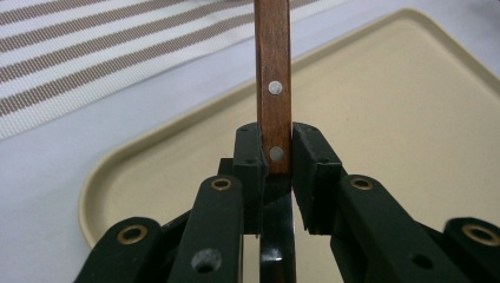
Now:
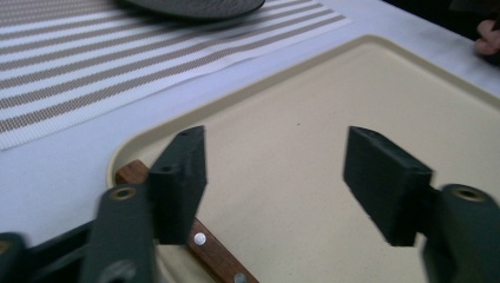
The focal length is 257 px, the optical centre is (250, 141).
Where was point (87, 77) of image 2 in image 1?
[60, 52]
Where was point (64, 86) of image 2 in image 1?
[30, 65]
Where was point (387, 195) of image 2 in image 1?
on the gripper
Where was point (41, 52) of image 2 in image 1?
out of view
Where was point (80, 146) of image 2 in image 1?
[52, 153]
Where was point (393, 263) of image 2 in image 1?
out of view
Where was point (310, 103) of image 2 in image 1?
[323, 104]
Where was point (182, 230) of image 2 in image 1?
on the gripper
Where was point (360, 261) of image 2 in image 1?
out of view
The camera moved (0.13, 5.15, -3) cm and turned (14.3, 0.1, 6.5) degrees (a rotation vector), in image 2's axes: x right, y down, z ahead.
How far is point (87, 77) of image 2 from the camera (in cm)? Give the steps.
Same point in image 1: (60, 52)
Lens distortion: small
Without the rotation = (60, 52) rotated by (-14.3, -0.1, -6.5) degrees = (62, 140)
Shift in y = 140 − 77 = 63 px
Pixels from centre = 140 − 141 = -1 px
Depth = (focal length × move down − pixels from centre × move ahead) / shift = (257 × 5.15 − (-1) × (-3)) / 63 = (1323.55 − 3) / 63 = 1320.55 / 63 = 21.0 cm
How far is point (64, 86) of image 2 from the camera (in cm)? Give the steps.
Same point in image 1: (30, 65)
Lens distortion: small
Without the rotation = (30, 65) rotated by (-14.3, -0.1, -6.5) degrees = (32, 155)
Shift in y = 155 − 86 = 69 px
Pixels from centre = 155 − 141 = 14 px
Depth = (focal length × move down − pixels from centre × move ahead) / shift = (257 × 5.15 − 14 × (-3)) / 69 = (1323.55 − (-42)) / 69 = 1365.55 / 69 = 19.8 cm
